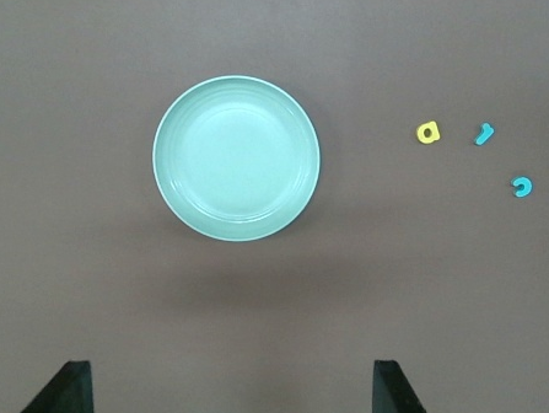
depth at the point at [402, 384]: 13.5 centimetres
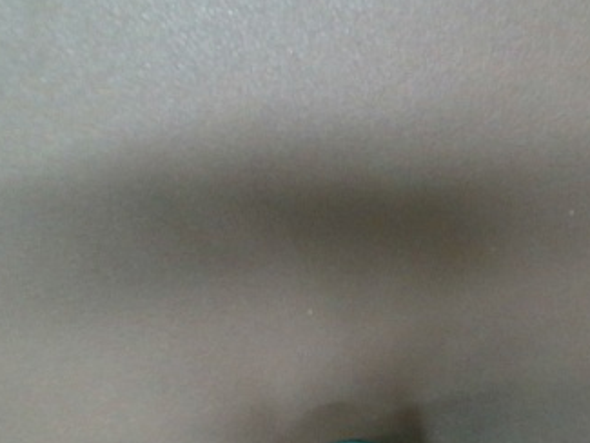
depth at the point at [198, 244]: 14.7 centimetres
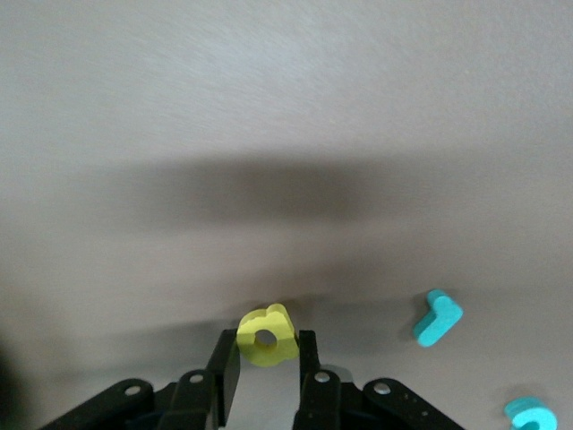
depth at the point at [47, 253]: 15.4 centimetres
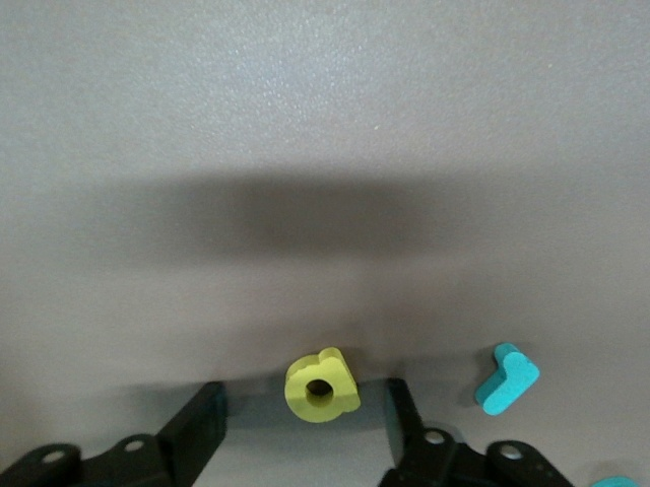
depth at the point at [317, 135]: 12.6 centimetres
